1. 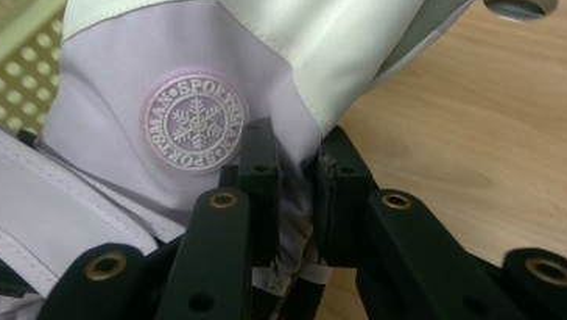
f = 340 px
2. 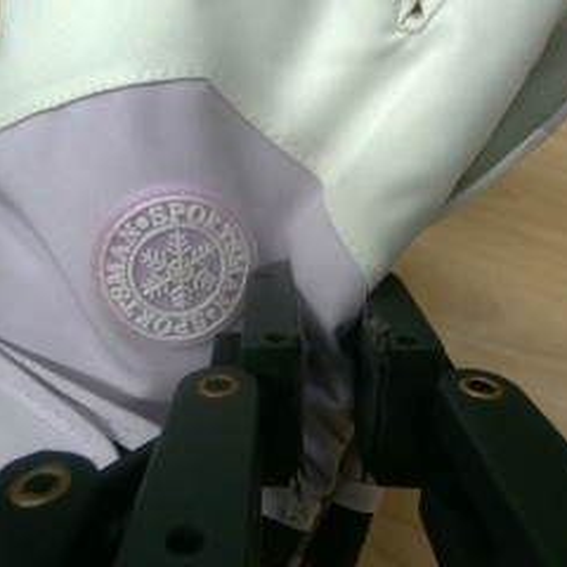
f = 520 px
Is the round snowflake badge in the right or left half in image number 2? Left.
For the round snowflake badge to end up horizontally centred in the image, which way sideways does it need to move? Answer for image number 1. Right.
